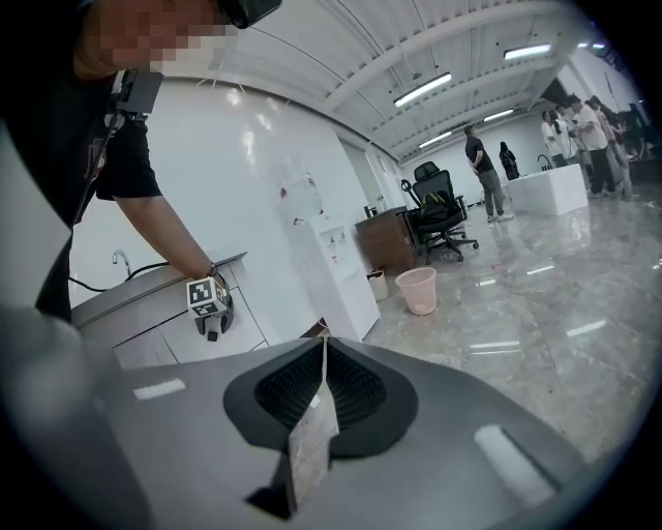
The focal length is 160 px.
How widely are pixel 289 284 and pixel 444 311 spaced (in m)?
1.126

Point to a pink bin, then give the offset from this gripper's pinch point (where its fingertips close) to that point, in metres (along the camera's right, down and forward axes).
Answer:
(419, 291), offset (0.579, 0.140, 0.783)

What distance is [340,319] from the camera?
96.7cm

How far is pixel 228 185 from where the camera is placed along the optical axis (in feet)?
3.358

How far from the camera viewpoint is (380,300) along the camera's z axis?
1396 millimetres

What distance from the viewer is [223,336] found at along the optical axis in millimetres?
451

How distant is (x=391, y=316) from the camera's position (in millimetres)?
1089

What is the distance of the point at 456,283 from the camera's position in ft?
3.508

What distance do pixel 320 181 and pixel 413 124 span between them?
4.310 meters

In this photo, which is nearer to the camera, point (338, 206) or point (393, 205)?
point (338, 206)

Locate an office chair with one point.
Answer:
(440, 208)

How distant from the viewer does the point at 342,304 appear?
35.96 inches

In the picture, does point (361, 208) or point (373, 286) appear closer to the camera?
point (373, 286)

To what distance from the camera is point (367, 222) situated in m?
1.690

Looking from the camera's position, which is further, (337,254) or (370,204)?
(370,204)

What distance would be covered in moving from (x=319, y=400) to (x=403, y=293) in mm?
814

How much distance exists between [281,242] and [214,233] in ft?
1.668

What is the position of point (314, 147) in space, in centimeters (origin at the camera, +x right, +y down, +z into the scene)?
(-18.5, -158.2, 190.0)

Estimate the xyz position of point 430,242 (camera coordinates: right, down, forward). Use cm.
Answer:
(158.7, -27.8, 215.6)
